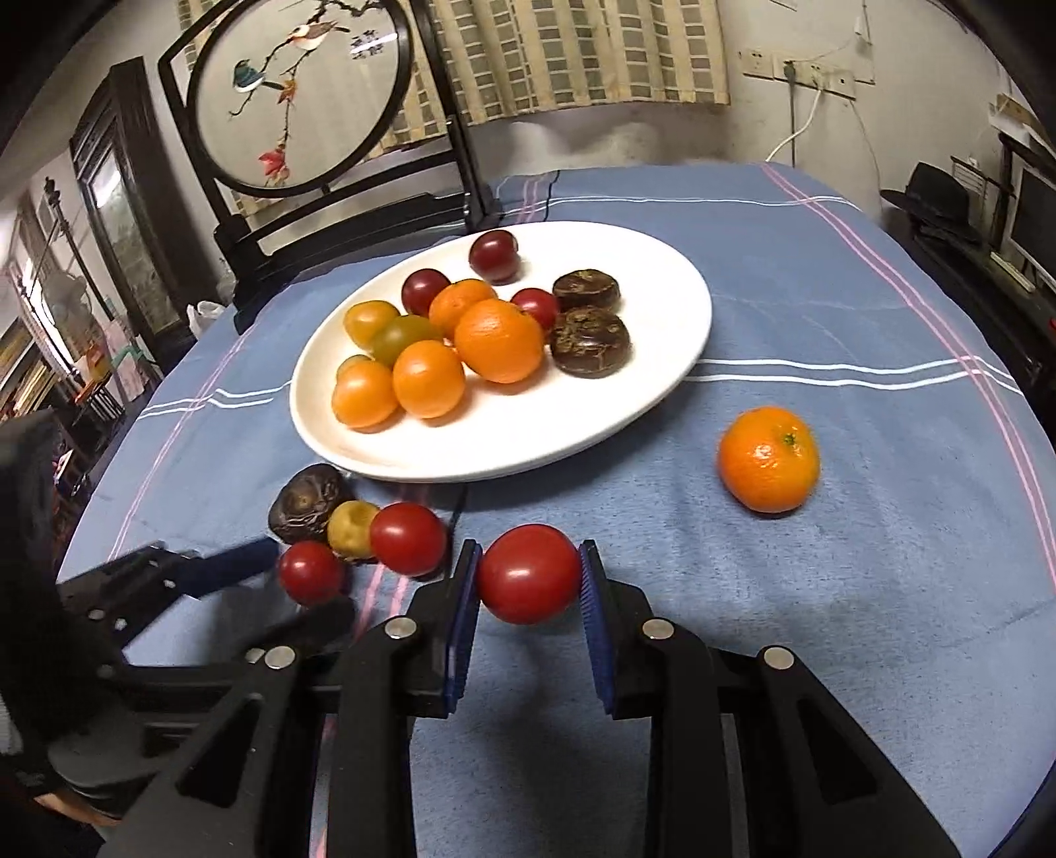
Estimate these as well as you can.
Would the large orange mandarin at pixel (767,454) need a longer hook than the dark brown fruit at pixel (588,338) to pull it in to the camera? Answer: no
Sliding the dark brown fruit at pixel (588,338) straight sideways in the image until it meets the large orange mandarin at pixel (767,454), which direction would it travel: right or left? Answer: right
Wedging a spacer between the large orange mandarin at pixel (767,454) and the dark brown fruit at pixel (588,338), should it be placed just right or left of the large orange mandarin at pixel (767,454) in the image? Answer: left
